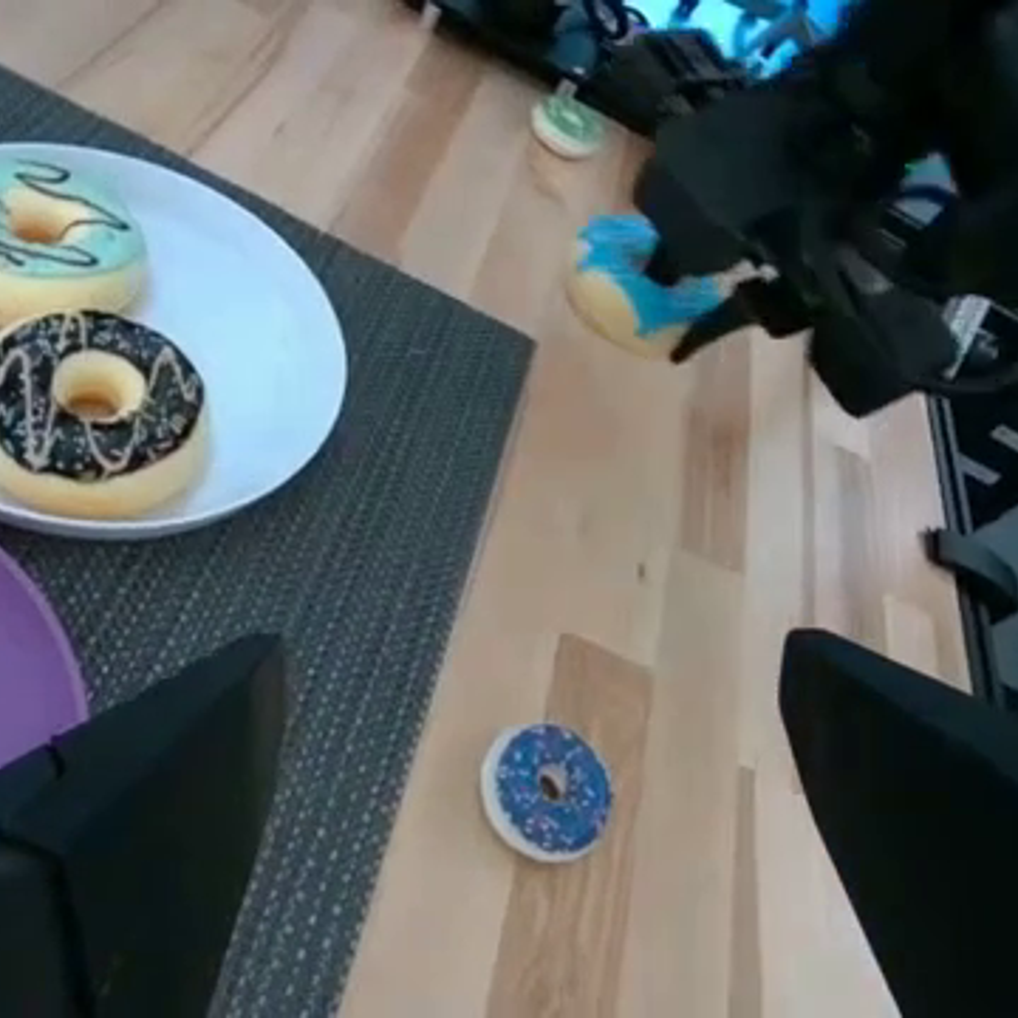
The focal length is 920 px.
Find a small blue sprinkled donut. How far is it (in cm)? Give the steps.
Position in the image: (544, 781)
Edges: (547, 725), (547, 861)
Size in pixels = 861 - 725 = 136 px
Real size ~ 4.8 cm
Depth = focal length * real size / size in pixels = 920 * 4.8 / 136 = 32.5 cm
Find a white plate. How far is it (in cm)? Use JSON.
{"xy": [236, 301], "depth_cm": 41.1}
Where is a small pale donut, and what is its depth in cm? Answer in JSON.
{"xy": [29, 236], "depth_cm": 35.4}
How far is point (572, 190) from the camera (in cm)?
59.6
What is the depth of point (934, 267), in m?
0.291
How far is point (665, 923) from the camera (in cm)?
33.3
